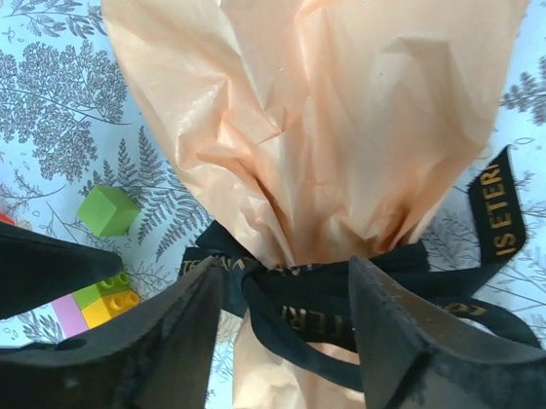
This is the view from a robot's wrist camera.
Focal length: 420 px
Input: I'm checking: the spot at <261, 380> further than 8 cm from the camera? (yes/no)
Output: Yes.
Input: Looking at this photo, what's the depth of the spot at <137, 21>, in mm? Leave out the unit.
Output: 192
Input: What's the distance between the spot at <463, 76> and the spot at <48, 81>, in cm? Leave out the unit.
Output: 30.3
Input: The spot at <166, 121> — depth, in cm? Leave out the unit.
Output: 20.3
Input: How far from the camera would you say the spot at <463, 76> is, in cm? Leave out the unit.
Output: 15.3
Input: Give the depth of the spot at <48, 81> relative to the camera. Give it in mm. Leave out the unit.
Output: 329
